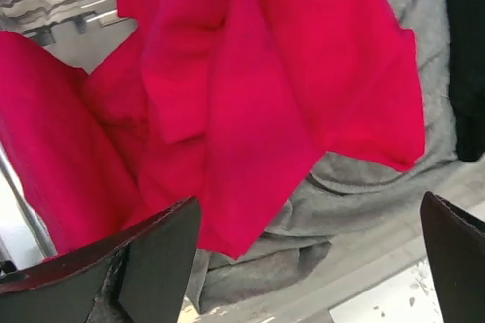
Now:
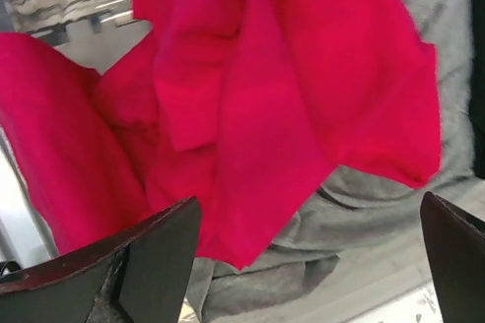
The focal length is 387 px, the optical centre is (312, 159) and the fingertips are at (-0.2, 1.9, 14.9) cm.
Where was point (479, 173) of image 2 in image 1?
[462, 156]
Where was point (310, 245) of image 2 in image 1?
[302, 232]
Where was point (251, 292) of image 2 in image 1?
[247, 281]
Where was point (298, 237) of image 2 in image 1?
[290, 225]
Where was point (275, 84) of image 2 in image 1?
[261, 73]
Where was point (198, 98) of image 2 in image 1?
[186, 90]
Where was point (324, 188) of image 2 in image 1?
[314, 176]
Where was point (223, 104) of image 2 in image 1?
[211, 94]
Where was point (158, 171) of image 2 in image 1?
[149, 165]
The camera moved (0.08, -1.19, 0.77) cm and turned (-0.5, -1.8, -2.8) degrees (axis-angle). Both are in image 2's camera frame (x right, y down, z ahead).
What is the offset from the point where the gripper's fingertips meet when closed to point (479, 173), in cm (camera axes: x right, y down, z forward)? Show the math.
In image 1: (462, 156)
Lens distortion: small
Corrected for the turn = (462, 156) rotated by (0.5, 1.8, 2.8) degrees = (476, 160)
Parallax in y = 160 - 173 = -13 px
Pixels from centre = 160 - 159 = 1 px
Depth = (focal length * move down - pixels from centre * move ahead) / parallax = (387 * (-1.19) - 1 * 0.77) / (-13) = (-460.53 - 0.77) / (-13) = -461.3 / (-13) = 35.5 cm
Right of the camera = (x - centre x) * depth / focal length = (479 - 312) * 35.5 / 387 = 15.3 cm
Down from the camera = (y - centre y) * depth / focal length = (173 - 159) * 35.5 / 387 = 1.3 cm
Offset = (right, down, depth) - fingertips = (15.3, 1.3, 35.5) - (-0.2, 1.9, 14.9) = (15.5, -0.6, 20.6) cm
Between the fingers? no
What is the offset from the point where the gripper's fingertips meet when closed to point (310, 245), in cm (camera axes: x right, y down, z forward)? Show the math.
In image 1: (302, 232)
Lens distortion: small
Corrected for the turn = (302, 232) rotated by (0.5, 1.8, 2.8) degrees = (311, 228)
Parallax in y = 228 - 245 = -17 px
Pixels from centre = 228 - 159 = 69 px
Depth = (focal length * move down - pixels from centre * move ahead) / parallax = (387 * (-1.19) - 69 * 0.77) / (-17) = (-460.53 - 53.13) / (-17) = -513.66 / (-17) = 30.2 cm
Right of the camera = (x - centre x) * depth / focal length = (310 - 312) * 30.2 / 387 = -0.2 cm
Down from the camera = (y - centre y) * depth / focal length = (245 - 159) * 30.2 / 387 = 6.7 cm
Offset = (right, down, depth) - fingertips = (-0.2, 6.7, 30.2) - (-0.2, 1.9, 14.9) = (0.0, 4.8, 15.3) cm
Between the fingers? no
